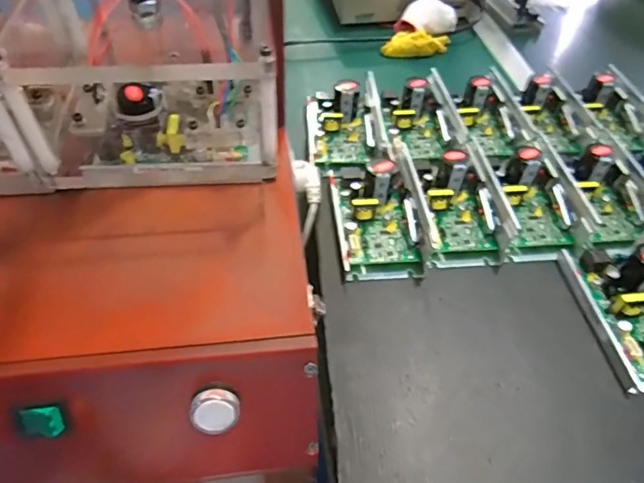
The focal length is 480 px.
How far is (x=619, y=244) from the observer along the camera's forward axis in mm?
445

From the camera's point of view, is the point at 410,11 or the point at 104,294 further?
the point at 410,11

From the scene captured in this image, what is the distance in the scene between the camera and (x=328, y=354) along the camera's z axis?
374mm

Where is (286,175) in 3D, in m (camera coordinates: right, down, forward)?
(-0.029, -0.053, 0.380)

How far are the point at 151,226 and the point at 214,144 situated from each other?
7.5 cm

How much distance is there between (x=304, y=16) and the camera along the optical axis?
1012mm

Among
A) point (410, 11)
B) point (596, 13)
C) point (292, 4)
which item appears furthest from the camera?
point (596, 13)

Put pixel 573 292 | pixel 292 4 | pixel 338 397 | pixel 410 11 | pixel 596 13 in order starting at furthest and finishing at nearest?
1. pixel 596 13
2. pixel 292 4
3. pixel 410 11
4. pixel 573 292
5. pixel 338 397

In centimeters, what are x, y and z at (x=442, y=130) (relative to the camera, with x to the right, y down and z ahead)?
(13.3, -12.2, 52.4)

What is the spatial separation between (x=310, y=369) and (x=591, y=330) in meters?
0.251

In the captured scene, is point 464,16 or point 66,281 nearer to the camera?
point 66,281

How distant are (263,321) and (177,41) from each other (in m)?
0.275

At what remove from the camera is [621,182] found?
476 millimetres

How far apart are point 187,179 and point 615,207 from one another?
40.9 cm

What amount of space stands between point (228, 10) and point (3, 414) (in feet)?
1.010

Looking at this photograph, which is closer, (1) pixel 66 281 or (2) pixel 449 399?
(1) pixel 66 281

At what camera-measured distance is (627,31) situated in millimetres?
1085

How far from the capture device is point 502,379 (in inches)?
14.60

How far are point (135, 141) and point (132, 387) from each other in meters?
0.179

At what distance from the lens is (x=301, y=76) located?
80.1 cm

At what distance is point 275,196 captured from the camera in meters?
0.366

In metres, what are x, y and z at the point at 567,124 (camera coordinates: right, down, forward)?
(0.280, -0.133, 0.543)

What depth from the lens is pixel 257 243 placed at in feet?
1.111
